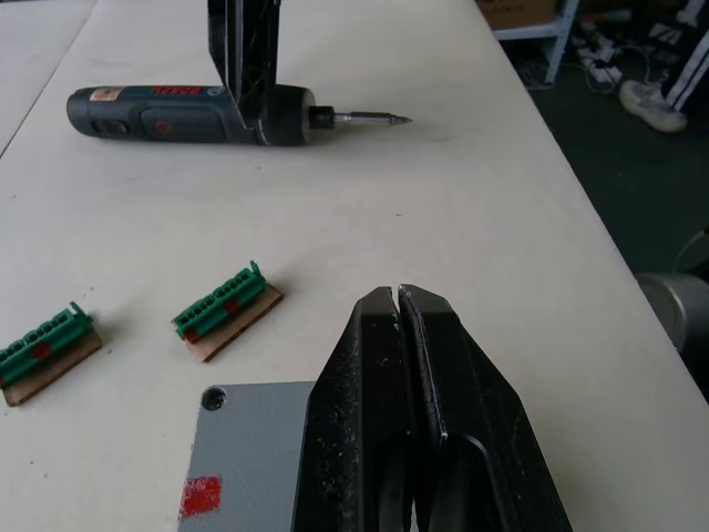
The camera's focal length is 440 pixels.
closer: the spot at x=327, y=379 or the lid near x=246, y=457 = The spot at x=327, y=379.
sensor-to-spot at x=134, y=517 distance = 16.8 cm.
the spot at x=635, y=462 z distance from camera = 17.0 cm.
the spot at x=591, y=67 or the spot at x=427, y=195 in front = The spot at x=427, y=195.
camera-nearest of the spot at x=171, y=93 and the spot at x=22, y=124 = The spot at x=171, y=93.
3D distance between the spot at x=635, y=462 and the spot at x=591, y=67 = 169.3 cm.
